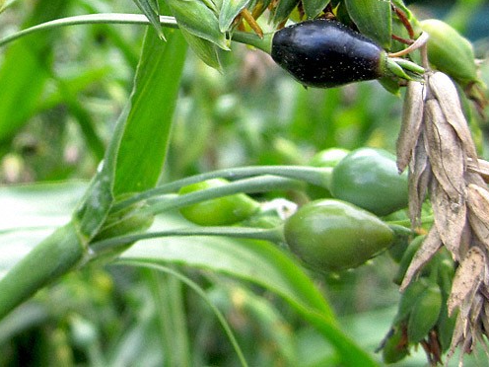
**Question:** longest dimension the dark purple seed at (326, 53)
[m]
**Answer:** about 0.010 m

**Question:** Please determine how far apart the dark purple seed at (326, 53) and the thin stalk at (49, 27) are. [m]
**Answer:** about 0.026 m

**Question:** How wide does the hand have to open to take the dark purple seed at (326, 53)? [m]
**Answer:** about 0.006 m

